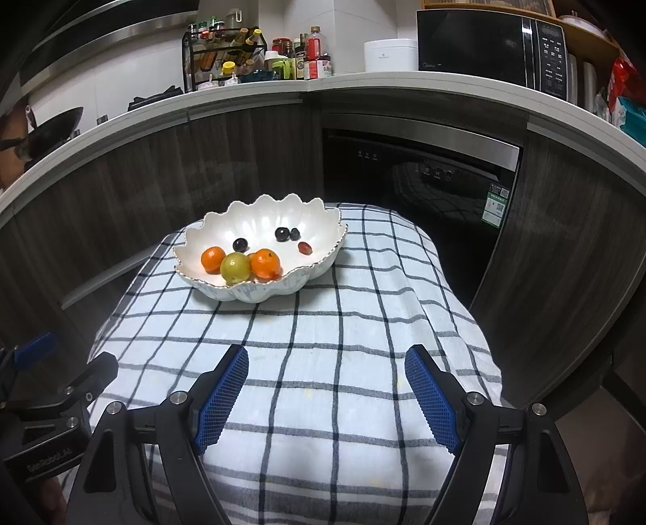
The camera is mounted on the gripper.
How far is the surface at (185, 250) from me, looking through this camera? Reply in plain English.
The depth is 371mm.
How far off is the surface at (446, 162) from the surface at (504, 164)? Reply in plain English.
Around 137mm, point to point.
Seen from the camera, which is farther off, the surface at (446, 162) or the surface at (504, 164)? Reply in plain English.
The more distant is the surface at (446, 162).
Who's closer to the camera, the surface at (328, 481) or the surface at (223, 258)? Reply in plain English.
Should be the surface at (328, 481).
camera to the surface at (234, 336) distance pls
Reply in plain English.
Depth: 301mm.
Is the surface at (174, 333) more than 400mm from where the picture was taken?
no
